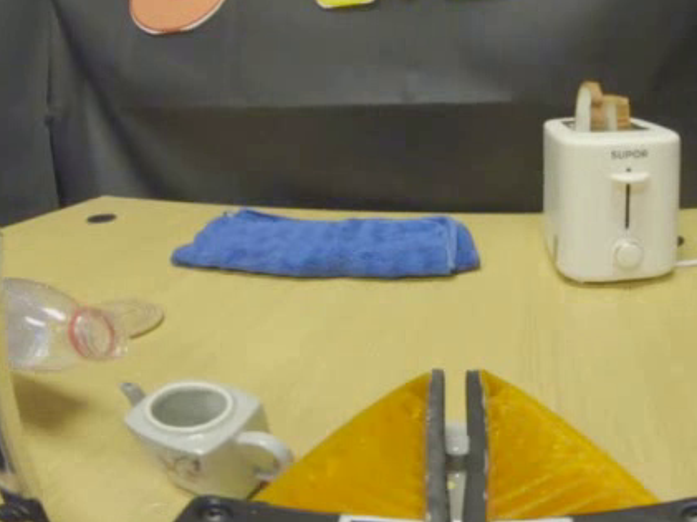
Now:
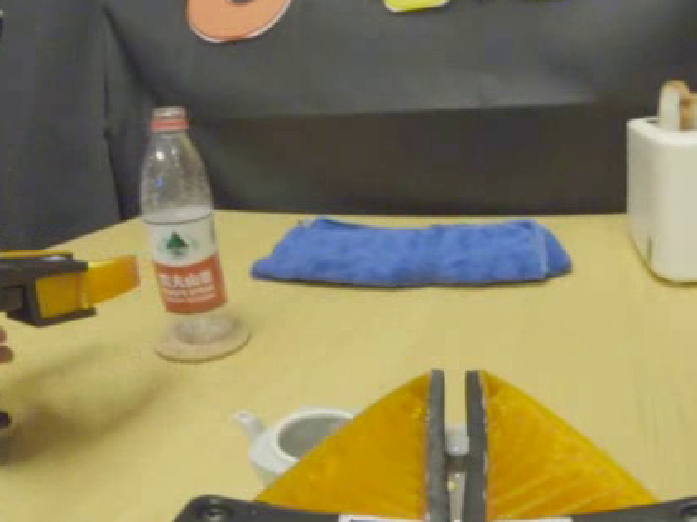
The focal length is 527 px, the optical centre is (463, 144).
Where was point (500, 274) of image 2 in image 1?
[407, 267]
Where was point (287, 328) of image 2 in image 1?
[197, 315]
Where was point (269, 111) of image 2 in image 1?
[201, 104]
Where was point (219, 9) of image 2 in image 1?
[159, 0]
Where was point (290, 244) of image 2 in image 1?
[211, 233]
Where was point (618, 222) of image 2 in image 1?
[532, 221]
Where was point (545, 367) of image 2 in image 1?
[435, 359]
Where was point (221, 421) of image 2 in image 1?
[126, 399]
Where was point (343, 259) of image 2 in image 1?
[259, 248]
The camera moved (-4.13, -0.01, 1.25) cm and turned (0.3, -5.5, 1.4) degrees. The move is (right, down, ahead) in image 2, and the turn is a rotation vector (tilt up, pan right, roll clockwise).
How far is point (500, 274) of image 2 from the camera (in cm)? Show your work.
Match in image 1: (407, 267)
Lens distortion: too large to triangulate
Estimated depth ≈ 52.0 cm
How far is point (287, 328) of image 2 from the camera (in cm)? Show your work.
Match in image 1: (197, 315)
Lens distortion: too large to triangulate
Estimated depth ≈ 42.7 cm
